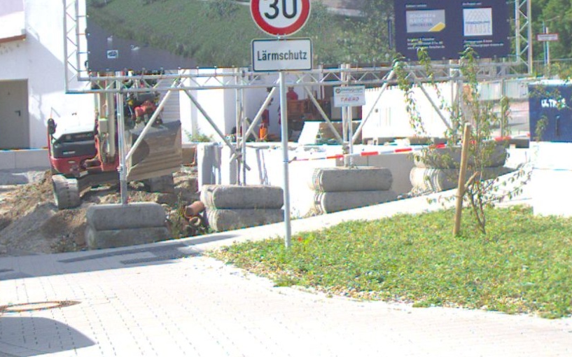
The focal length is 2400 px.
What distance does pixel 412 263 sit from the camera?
1878 centimetres

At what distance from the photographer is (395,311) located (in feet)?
51.6

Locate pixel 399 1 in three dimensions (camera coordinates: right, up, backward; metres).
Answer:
(1.59, 2.45, -33.59)

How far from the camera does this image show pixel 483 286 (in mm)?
16352

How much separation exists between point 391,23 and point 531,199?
26.0 feet

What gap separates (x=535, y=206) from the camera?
25133mm

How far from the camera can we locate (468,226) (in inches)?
896

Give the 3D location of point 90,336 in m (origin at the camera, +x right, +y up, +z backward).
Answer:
(-1.32, -1.06, -16.22)

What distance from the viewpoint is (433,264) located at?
18.4 meters

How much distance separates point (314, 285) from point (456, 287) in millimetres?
1818

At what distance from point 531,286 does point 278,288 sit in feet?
9.12

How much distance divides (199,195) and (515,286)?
934 inches

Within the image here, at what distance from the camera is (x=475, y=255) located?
62.6 ft

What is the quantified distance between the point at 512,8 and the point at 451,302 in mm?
18329

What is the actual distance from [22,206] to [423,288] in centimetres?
3216

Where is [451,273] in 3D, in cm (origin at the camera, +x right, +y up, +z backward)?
(123, -70, -1776)

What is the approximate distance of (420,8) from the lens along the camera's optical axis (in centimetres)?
3365

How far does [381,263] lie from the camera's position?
19.2 m
